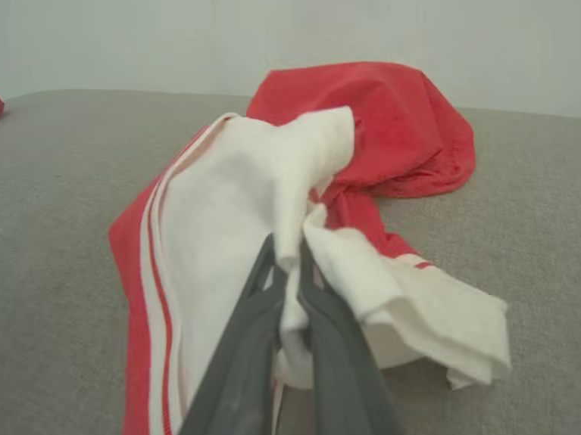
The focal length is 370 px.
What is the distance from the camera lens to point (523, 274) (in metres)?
0.19

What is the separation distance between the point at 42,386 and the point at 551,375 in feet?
0.77

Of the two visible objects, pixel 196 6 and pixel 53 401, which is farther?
pixel 196 6

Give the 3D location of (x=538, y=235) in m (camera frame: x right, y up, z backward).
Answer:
(0.146, -0.011, -0.208)

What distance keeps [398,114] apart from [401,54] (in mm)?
367

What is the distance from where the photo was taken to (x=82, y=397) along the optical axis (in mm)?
171

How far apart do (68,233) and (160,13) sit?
1.766 feet

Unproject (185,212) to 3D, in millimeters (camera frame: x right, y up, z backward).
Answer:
(-44, 2, -158)

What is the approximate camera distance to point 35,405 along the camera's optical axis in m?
0.17

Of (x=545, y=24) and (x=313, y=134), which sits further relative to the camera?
(x=545, y=24)

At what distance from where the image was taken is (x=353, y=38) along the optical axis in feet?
1.86

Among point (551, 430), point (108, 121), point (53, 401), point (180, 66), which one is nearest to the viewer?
point (551, 430)

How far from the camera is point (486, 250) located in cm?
20.3

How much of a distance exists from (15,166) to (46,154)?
28 millimetres

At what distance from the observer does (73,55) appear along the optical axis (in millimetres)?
768

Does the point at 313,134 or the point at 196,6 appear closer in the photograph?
the point at 313,134

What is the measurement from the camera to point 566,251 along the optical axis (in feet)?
0.65

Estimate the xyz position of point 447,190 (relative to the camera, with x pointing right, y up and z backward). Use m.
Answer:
(0.107, 0.018, -0.247)

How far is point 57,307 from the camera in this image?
0.21 meters

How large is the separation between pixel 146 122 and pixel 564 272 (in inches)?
15.61

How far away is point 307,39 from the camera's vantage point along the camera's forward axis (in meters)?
0.59

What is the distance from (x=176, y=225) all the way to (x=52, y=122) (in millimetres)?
382

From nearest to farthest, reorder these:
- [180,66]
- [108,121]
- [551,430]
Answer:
[551,430] < [108,121] < [180,66]
